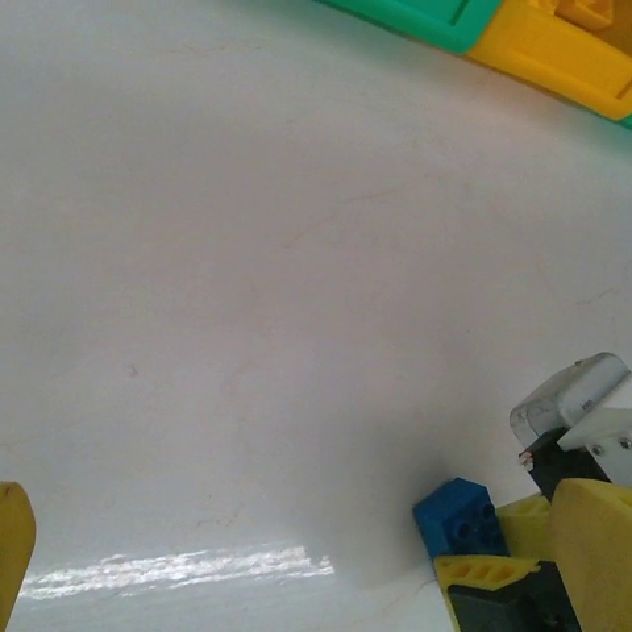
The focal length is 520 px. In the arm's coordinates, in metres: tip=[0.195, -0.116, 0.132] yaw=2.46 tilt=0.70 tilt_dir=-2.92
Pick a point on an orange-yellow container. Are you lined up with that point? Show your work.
Orange-yellow container: pixel (601, 53)
Spot straight below the gripper: (148, 430)
Offset right in the image ~ 0.213 m
Offset up in the image ~ 0.178 m
Image right, in the arm's axes = (cos(yaw), sin(yaw)) = (cos(2.46), sin(2.46)) = (-0.777, 0.630)
Image up, in the arm's axes = (-sin(yaw), cos(yaw)) = (-0.630, -0.777)
Move = offset right * image right + offset up * image up = 0.213 * (-0.777, 0.630) + 0.178 * (-0.630, -0.777) = (-0.278, -0.004) m
Target = tip + move = (0.195, -0.116) + (-0.278, -0.004) = (-0.083, -0.120) m
Length of the move = sqrt((-0.278)**2 + (-0.004)**2) = 0.278 m
Lined up (within 0.02 m)? 0.278 >= 0.02, so no
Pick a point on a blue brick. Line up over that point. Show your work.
Blue brick: pixel (457, 516)
Spot straight below the gripper: (148, 430)
Offset right in the image ~ 0.139 m
Offset up in the image ~ -0.048 m
Image right, in the arm's axes = (cos(yaw), sin(yaw)) = (cos(2.46), sin(2.46)) = (-0.777, 0.630)
Image up, in the arm's axes = (-sin(yaw), cos(yaw)) = (-0.630, -0.777)
Move = offset right * image right + offset up * image up = 0.139 * (-0.777, 0.630) + (-0.048) * (-0.630, -0.777) = (-0.078, 0.125) m
Target = tip + move = (0.195, -0.116) + (-0.078, 0.125) = (0.117, 0.009) m
Length of the move = sqrt((-0.078)**2 + 0.125**2) = 0.147 m
Lined up before moving (within 0.02 m)? 0.147 >= 0.02, so no
